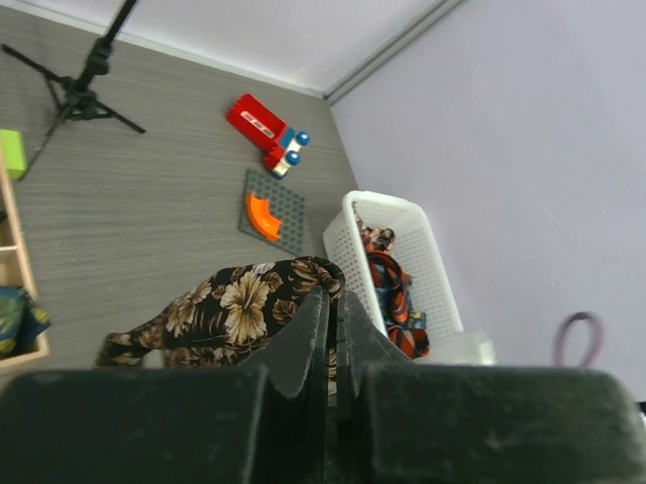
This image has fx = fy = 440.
camera-to-spot at pixel 350,233 minus camera-to-spot at pixel 58,81? Round it.
8 inches
camera-to-spot at pixel 265,126 minus camera-to-spot at pixel 6,61? Round it.
10 inches
camera-to-spot at pixel 202,62 minus camera-to-spot at pixel 140,74? Round it.
4 inches
What's the depth of the spot at pixel 365,38 in this frame? Round it.
36 inches
Work out how far the spot at pixel 6,61 is from the spot at pixel 202,62. Round it.
13 inches
How far is the spot at pixel 58,81 located from the spot at pixel 365,38? Round it.
24 inches
